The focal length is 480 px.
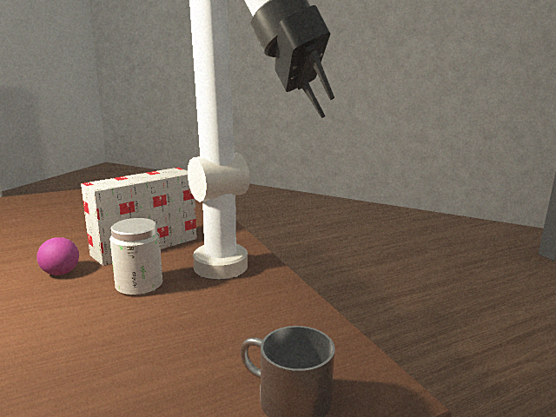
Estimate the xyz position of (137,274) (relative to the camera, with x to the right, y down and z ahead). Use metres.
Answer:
(-0.229, 0.107, 0.799)

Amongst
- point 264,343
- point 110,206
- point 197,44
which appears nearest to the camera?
point 264,343

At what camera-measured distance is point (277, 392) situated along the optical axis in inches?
21.01

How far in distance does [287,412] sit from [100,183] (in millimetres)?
579

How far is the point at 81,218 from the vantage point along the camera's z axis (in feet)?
3.792

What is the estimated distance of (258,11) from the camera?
55.1 cm

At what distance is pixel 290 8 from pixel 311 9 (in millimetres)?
47

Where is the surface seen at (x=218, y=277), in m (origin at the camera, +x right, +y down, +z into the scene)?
(-0.106, 0.124, 0.866)

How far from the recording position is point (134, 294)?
32.00 inches

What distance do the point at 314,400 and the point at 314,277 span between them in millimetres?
1787

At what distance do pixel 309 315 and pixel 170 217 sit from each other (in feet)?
1.260

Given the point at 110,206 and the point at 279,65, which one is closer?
the point at 279,65

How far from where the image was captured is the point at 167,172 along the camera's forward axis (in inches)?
39.36

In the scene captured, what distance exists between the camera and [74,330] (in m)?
0.721

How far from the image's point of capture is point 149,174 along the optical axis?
3.230ft

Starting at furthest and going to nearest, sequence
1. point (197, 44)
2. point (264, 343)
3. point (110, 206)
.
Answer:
point (110, 206)
point (197, 44)
point (264, 343)

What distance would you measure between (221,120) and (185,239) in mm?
325

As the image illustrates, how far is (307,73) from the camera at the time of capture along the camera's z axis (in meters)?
0.583

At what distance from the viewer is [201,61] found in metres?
0.778

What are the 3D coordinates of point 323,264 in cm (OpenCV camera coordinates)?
(23.5, 28.8, 244.9)

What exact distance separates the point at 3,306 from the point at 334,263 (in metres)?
1.831
